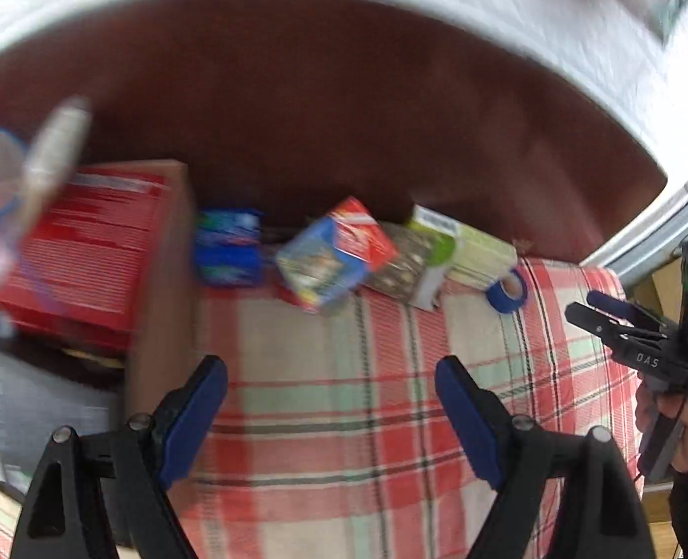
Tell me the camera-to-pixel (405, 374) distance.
Maybe 287 millimetres.
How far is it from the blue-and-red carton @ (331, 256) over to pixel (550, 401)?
~336 millimetres
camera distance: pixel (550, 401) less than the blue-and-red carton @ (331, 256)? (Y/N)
N
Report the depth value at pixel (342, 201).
269 millimetres.
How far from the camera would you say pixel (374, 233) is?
About 250 millimetres.
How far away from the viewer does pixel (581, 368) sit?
Approximately 341 millimetres.
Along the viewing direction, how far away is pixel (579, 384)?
It's roughly 330 millimetres from the lens.
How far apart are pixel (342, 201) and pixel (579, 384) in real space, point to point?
approx 414 millimetres
